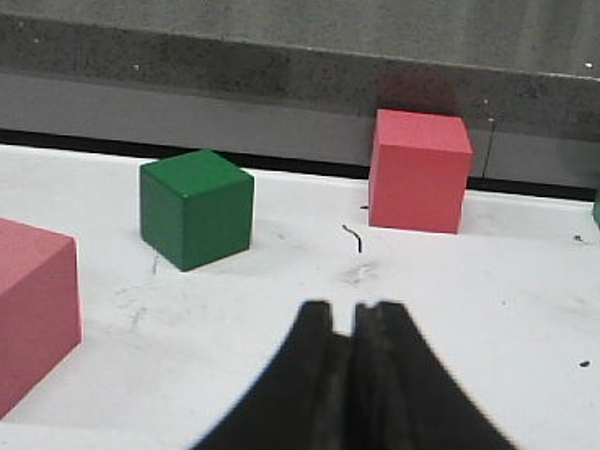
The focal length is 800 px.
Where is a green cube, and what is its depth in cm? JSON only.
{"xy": [194, 196], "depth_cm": 43.9}
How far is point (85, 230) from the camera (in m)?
0.48
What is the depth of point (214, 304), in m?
0.43
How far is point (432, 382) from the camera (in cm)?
9.5
